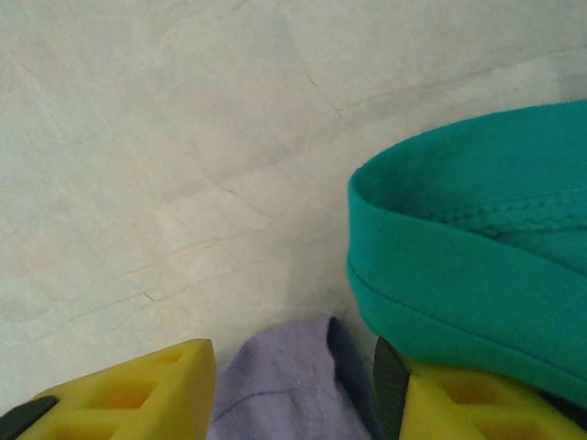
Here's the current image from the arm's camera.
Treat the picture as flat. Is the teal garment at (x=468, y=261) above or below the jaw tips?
In the picture, the teal garment at (x=468, y=261) is above the jaw tips.
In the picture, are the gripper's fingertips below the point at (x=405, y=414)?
No.
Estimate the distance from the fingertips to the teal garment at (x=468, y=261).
The teal garment is located 5.0 centimetres from the end effector's fingertips.
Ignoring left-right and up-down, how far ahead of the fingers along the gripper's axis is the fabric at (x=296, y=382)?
Projected onto the approach axis, the distance from the fingertips to the fabric at (x=296, y=382) comes to 1.2 centimetres.
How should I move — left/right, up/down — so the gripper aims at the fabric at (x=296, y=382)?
The sideways and vertical offset from the gripper's axis to the fabric at (x=296, y=382) is 0.1 centimetres right and 2.4 centimetres down.
